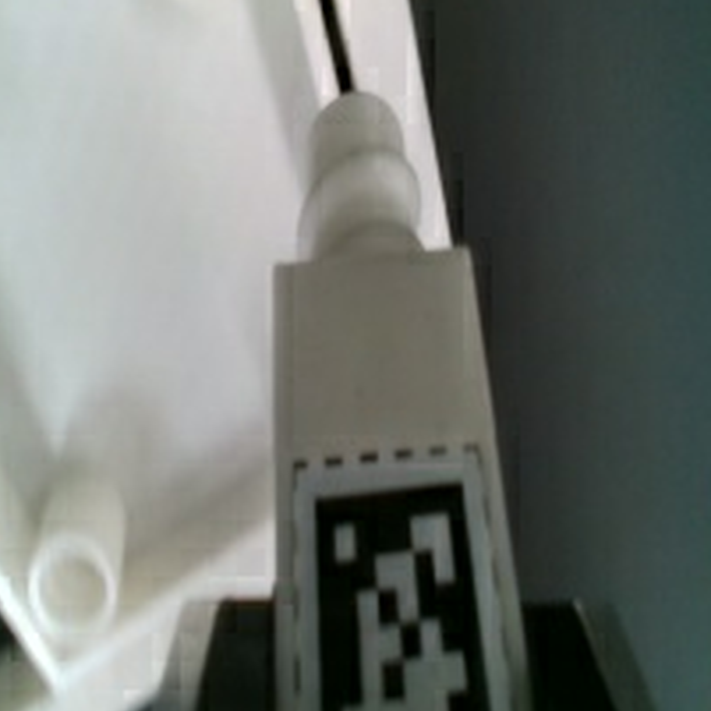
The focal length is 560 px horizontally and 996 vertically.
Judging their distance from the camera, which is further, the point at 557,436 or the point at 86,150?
the point at 557,436

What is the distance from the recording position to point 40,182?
20.0 centimetres

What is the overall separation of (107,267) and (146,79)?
1.78 inches

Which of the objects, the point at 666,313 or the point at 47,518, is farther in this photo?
the point at 666,313

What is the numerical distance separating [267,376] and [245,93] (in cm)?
7.0

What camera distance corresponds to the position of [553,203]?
245 millimetres

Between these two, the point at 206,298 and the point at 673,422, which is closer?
the point at 206,298

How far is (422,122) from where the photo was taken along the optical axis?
0.191 meters

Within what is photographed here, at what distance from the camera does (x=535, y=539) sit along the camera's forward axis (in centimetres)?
30.8

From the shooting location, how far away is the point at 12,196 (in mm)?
199

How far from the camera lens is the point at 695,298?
0.907 ft

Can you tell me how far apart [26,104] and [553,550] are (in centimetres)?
27.7

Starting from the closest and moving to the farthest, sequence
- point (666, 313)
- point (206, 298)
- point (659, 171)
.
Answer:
1. point (206, 298)
2. point (659, 171)
3. point (666, 313)

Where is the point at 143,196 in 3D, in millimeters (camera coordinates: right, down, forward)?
(-79, -33, 208)

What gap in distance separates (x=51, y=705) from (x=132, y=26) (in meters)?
0.170

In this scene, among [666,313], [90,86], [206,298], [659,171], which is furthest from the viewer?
[666,313]

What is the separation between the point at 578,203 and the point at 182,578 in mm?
194

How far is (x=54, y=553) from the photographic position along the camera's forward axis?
22.8 centimetres

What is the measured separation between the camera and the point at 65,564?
23.0 centimetres

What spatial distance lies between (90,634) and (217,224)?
114 mm

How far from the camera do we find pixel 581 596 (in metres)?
0.330

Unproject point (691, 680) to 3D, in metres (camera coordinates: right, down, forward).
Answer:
(0.227, 0.124, 0.380)

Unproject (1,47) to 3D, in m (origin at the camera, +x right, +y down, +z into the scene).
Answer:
(-0.117, -0.057, 0.184)
